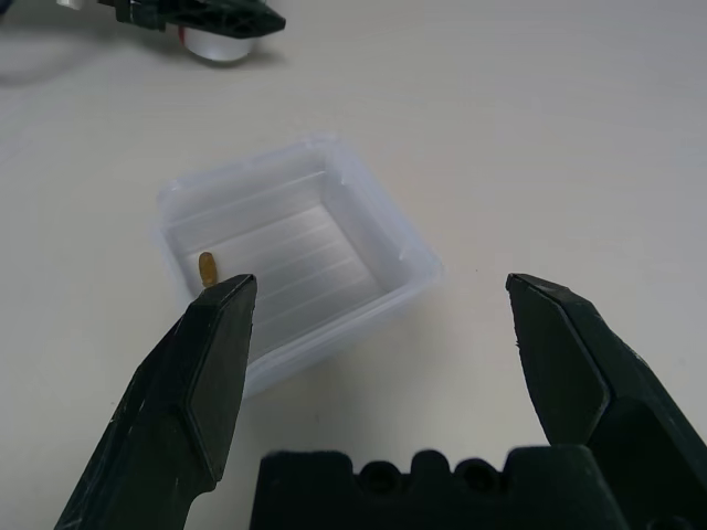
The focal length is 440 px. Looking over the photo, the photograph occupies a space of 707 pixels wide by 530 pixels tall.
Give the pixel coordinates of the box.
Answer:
(365, 211)

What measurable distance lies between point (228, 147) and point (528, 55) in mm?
320

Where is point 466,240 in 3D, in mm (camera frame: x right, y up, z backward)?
(79, 15, -284)

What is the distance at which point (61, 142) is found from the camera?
30.6 cm

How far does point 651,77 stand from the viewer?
437 millimetres

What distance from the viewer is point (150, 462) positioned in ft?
0.23

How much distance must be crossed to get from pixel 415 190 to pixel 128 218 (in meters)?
0.19

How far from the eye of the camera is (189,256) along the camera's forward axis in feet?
0.84

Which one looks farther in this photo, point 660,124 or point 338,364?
point 660,124

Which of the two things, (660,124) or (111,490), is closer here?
(111,490)

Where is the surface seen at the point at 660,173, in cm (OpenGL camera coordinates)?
(25.6, 7.3, -35.0)

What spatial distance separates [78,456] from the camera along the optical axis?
0.20m

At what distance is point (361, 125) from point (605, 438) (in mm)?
304

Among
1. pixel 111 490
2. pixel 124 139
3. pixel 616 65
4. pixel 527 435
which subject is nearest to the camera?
pixel 111 490

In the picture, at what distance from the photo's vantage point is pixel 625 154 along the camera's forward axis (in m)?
0.36

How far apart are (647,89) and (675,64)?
7.7cm

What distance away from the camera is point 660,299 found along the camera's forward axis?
0.28 metres

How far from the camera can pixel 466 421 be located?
0.22m
